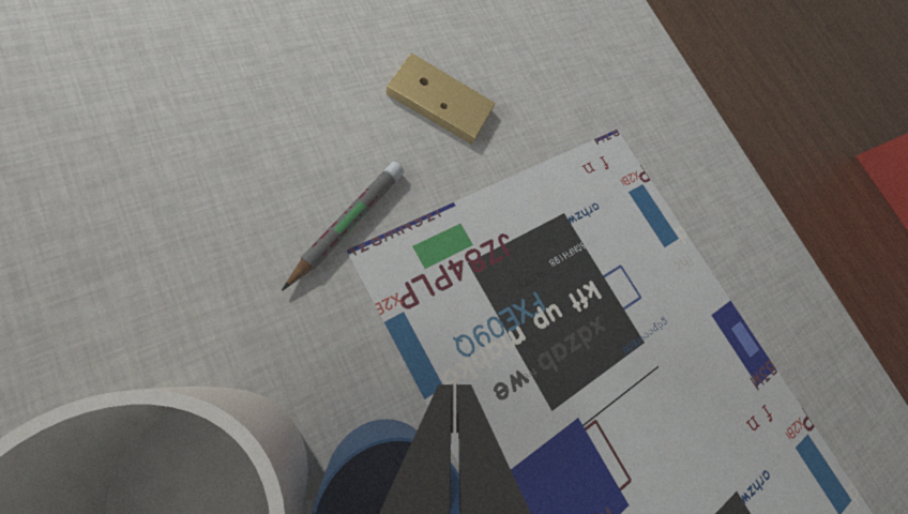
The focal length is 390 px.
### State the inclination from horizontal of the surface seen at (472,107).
0°

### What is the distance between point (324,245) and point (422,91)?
115 mm

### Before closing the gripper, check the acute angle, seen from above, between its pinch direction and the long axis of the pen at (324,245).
54°

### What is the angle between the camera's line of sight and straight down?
21°

